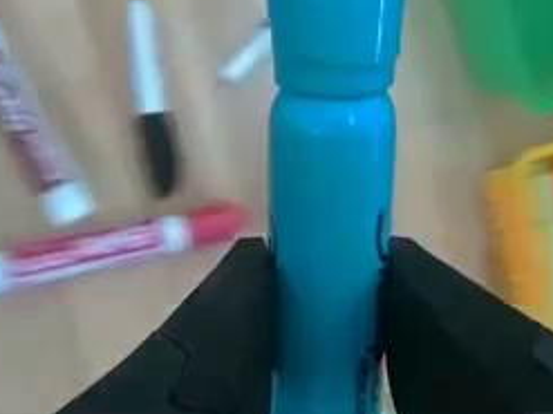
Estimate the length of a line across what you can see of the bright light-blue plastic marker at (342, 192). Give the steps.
Physical size ≈ 1.6 cm
Edge pixels: (268, 192), (391, 192)
Apparent size = 391 − 268 = 123 px
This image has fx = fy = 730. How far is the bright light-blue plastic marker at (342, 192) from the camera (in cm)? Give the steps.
Distance from the camera = focal length × physical size ÷ apparent size = 730 × 1.6 ÷ 123 = 9.5 cm
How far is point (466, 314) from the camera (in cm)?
7.8
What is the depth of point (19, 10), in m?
0.319
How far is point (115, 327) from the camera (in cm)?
32.6
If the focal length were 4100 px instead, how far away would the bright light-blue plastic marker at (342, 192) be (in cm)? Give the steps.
Distance from the camera = focal length × physical size ÷ apparent size = 4100 × 1.6 ÷ 123 = 53.3 cm
